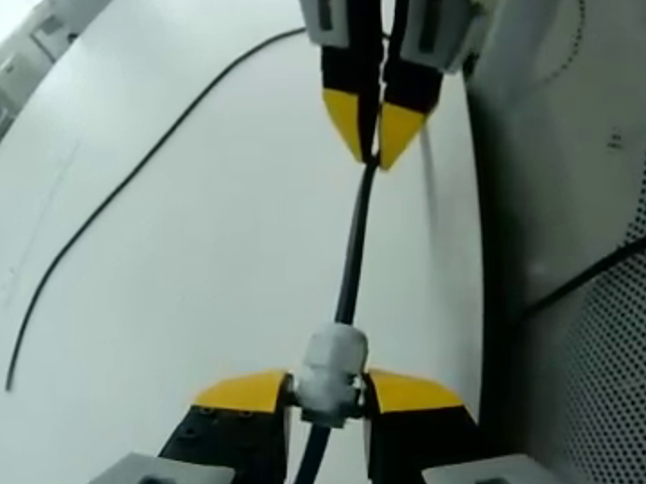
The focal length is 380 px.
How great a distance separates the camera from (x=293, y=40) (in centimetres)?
40.9

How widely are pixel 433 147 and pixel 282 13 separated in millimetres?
339

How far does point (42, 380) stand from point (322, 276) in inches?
13.06

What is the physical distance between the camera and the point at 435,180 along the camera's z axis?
258mm

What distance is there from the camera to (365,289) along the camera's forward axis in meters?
0.242

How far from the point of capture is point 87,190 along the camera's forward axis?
42.4 centimetres

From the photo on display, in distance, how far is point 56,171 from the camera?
1.632 feet

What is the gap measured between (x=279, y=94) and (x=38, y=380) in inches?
16.17

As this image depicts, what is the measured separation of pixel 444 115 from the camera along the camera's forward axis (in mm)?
281

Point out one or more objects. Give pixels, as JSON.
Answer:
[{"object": "small white cable gland", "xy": [332, 355]}]

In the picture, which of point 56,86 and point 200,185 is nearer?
point 200,185

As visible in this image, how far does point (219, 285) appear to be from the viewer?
0.283 m

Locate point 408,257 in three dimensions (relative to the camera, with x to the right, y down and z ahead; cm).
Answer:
(5.5, 1.0, 24.1)

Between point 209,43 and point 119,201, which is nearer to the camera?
point 119,201

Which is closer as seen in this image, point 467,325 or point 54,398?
point 467,325

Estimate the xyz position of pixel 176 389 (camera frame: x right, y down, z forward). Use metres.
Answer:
(-0.108, 0.112, 0.254)

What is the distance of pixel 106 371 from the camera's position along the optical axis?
0.927ft

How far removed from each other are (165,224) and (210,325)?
0.120 m
